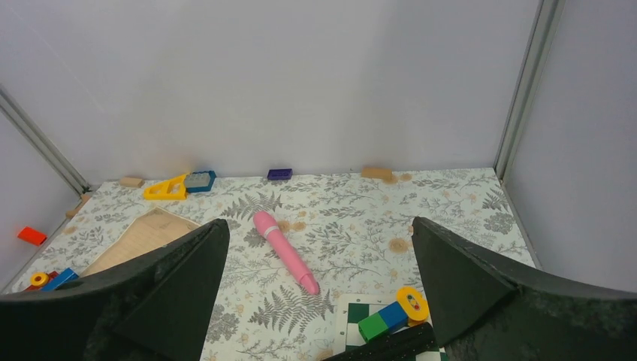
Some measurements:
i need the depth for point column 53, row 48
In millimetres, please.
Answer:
699 mm
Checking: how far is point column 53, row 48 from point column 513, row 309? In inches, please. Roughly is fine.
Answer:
37 in
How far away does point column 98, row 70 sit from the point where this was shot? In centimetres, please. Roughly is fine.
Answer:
73 cm
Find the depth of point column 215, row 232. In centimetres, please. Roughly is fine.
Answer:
13 cm
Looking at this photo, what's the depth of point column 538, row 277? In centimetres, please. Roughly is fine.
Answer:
8 cm
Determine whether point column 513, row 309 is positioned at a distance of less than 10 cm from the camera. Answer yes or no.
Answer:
yes
